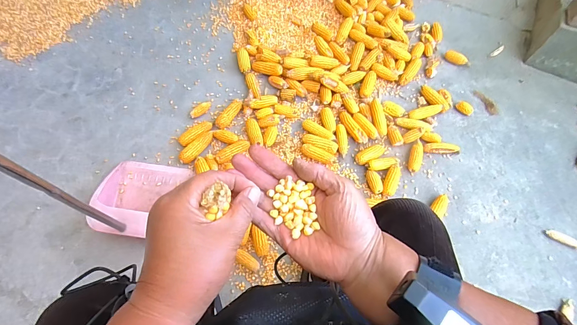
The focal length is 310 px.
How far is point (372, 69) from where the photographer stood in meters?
1.243

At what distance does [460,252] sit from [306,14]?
1.122 meters

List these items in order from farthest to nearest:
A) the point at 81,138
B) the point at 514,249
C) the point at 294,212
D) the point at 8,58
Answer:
1. the point at 8,58
2. the point at 81,138
3. the point at 514,249
4. the point at 294,212

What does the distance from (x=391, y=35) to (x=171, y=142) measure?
0.972 meters

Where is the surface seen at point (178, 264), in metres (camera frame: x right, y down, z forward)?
(-0.081, 0.074, 0.225)

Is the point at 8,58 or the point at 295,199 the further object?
the point at 8,58

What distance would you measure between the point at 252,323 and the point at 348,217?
0.142m

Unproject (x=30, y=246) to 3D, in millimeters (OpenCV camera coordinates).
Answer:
(-803, 263, 961)

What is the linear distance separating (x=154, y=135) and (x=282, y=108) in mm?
479

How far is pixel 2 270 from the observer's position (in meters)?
0.928

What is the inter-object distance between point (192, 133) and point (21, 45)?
0.865m

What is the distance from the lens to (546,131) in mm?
1169

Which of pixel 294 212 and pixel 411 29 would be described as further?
pixel 411 29

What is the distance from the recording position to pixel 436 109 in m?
1.137

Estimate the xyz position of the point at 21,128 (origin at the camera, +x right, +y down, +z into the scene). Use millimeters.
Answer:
(-971, -124, 1121)

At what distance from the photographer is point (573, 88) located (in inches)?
49.73

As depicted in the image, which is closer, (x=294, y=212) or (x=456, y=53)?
(x=294, y=212)

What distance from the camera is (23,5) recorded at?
53.98 inches

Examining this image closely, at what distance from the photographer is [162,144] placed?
1.110m

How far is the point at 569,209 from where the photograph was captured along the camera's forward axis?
1044 millimetres

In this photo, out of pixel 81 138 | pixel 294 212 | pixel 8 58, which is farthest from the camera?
pixel 8 58

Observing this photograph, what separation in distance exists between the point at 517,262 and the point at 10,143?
1.751 m

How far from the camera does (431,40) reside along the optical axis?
130.9cm
